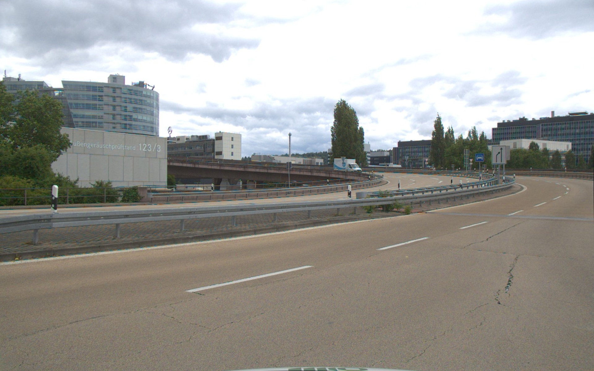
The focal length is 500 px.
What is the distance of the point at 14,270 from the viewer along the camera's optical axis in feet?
26.5

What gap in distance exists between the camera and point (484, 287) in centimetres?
769

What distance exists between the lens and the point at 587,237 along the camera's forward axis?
46.9 ft

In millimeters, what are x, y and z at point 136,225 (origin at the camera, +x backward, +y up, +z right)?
(-15058, -1243, -4981)

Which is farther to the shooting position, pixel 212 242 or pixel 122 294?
pixel 212 242

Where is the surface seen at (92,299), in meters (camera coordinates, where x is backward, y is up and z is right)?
(-6.28, -1.40, -2.64)

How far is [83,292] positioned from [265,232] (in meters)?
8.50

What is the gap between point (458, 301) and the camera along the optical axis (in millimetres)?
6721

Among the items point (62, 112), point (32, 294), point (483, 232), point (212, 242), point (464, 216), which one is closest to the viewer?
point (32, 294)

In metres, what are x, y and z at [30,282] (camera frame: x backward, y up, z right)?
(-7.26, -1.38, -3.95)

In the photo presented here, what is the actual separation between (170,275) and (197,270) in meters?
0.58

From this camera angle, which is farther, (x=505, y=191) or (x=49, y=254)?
(x=505, y=191)

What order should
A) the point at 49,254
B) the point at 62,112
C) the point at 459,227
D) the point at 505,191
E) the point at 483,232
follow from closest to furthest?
the point at 49,254
the point at 483,232
the point at 459,227
the point at 505,191
the point at 62,112

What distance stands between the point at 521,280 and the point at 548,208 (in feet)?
60.5

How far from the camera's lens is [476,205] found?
27.5 meters

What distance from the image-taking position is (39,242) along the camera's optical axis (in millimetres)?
10566

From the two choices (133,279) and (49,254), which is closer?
(133,279)

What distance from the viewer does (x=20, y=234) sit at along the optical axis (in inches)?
482

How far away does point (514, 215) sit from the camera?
21227mm

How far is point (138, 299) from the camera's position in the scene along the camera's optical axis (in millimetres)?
6354

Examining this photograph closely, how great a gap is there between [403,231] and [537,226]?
509cm

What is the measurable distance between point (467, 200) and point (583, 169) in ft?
142

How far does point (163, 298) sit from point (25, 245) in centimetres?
538
